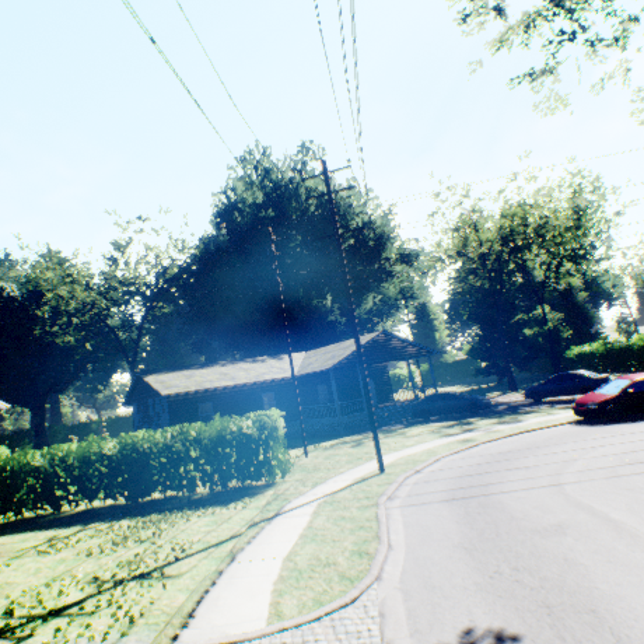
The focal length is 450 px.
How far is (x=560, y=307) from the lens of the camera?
69.7 metres

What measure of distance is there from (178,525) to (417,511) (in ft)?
22.9

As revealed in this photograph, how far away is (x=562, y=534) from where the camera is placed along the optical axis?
8.77 meters

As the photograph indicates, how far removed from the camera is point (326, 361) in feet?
107

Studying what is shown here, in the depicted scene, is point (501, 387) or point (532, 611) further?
point (501, 387)

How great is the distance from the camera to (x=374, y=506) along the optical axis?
12.0 metres

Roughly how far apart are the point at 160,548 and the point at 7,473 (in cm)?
1237

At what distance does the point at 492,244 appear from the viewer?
42224 mm

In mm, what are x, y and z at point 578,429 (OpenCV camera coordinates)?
(10315, 4336, 19178)

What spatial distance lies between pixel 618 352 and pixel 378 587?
48298 mm

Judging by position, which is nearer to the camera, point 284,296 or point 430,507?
point 430,507

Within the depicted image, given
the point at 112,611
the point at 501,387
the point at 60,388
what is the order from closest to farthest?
the point at 112,611, the point at 501,387, the point at 60,388

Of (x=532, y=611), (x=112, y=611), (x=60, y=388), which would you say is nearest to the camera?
(x=532, y=611)

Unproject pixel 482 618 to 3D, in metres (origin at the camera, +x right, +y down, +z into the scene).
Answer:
(2.12, 3.98, 6.27)

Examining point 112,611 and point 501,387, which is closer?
point 112,611

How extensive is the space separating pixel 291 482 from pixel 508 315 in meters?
47.6

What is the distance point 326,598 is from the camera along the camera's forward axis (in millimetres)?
7207

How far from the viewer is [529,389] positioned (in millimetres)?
30992

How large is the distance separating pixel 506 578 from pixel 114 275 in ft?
144

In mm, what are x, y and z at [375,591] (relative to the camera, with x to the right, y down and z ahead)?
(834, 4361, 7409)

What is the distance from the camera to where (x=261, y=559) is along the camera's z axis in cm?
929

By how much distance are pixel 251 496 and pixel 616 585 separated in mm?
11511

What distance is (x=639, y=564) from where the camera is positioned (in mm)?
7209
